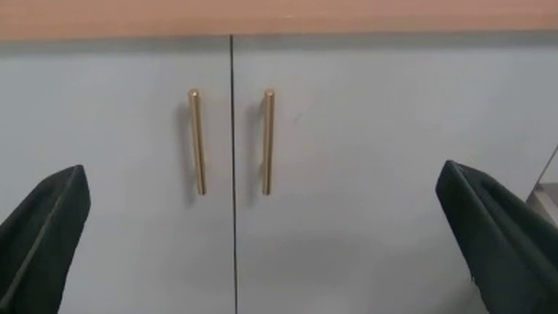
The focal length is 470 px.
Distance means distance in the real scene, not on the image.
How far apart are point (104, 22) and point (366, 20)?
24.6 centimetres

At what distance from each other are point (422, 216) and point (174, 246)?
1.162 feet

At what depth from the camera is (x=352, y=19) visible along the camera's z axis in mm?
461

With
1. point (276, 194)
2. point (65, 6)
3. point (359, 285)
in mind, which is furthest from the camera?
point (359, 285)

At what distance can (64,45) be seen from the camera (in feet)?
1.510

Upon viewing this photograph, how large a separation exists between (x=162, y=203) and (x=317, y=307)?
1.161 feet

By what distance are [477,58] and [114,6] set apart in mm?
372

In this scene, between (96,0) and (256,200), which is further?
(256,200)

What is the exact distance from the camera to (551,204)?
0.666 metres

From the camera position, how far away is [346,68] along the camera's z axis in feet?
1.660

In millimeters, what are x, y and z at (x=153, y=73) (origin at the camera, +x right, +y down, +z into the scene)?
(-131, -87, 487)

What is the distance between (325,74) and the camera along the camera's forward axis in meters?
0.508

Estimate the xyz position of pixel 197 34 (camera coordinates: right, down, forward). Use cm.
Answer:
(-7.9, -11.7, 45.5)

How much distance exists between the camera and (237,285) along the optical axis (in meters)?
0.748

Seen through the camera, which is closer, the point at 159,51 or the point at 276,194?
the point at 159,51

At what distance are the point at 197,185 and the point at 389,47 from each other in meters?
0.262

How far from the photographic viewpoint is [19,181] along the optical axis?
57.0 cm

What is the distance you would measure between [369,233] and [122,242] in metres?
0.357

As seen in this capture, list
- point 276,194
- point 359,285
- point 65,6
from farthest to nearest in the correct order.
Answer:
point 359,285, point 276,194, point 65,6

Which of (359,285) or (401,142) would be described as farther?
(359,285)

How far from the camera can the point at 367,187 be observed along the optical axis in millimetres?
624

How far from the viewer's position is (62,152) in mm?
545

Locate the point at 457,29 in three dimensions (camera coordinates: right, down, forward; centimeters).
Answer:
(16.7, -12.0, 47.8)
